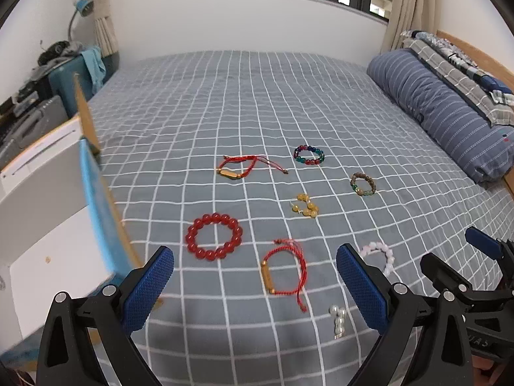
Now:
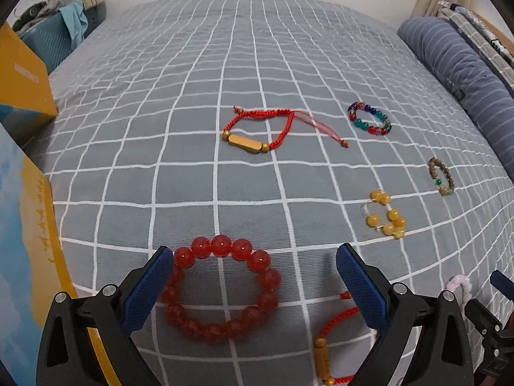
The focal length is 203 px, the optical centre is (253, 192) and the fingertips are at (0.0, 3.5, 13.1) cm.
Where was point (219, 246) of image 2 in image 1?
[215, 218]
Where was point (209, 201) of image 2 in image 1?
[211, 200]
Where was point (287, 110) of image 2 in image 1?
[253, 155]
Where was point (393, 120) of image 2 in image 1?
[329, 153]
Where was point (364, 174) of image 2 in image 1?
[295, 186]
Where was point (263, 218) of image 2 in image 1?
[236, 206]
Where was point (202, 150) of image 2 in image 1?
[207, 178]
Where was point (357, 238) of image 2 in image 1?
[285, 216]
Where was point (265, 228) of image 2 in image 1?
[236, 210]
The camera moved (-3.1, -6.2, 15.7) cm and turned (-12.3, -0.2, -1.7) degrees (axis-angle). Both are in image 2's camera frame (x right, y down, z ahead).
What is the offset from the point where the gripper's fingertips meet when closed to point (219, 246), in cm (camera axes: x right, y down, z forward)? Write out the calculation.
In image 1: (215, 218)
Lens distortion: small
Without the rotation = (215, 218) rotated by (12.3, 0.2, 1.7) degrees = (216, 173)
Disparity in y = 173 - 246 = -73 px
Pixels from centre = 173 - 192 = -19 px
Depth = (focal length * move down - pixels from centre * move ahead) / disparity = (203 * (-6.2) - (-19) * 15.7) / (-73) = (-1258.6 - (-298.3)) / (-73) = -960.3 / (-73) = 13.2 cm
Right of the camera ~ -2.3 cm
Down from the camera ~ 3.7 cm
From the fingertips = (right, down, depth) - fingertips = (-2.3, 3.7, 13.2) - (0.0, 3.5, 13.1) = (-2.3, 0.2, 0.1) cm
If I closed now, would that point be between the fingertips? maybe
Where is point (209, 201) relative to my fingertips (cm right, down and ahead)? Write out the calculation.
In image 1: (211, 200)
Lens distortion: small
Without the rotation = (211, 200) rotated by (12.3, 0.2, 1.7) degrees = (212, 155)
Disparity in y = 155 - 201 = -46 px
Pixels from centre = 155 - 192 = -37 px
Depth = (focal length * move down - pixels from centre * move ahead) / disparity = (203 * (-6.2) - (-37) * 15.7) / (-46) = (-1258.6 - (-580.9)) / (-46) = -677.7 / (-46) = 14.7 cm
Right of the camera = (x - centre x) * depth / focal length = (209 - 253) * 14.7 / 203 = -3.2 cm
Down from the camera = (y - centre y) * depth / focal length = (201 - 192) * 14.7 / 203 = 0.7 cm
From the fingertips = (right, down, depth) - fingertips = (-3.2, 0.7, 14.7) - (0.0, 3.5, 13.1) = (-3.2, -2.8, 1.6) cm
If I closed now, would that point be between the fingertips? no
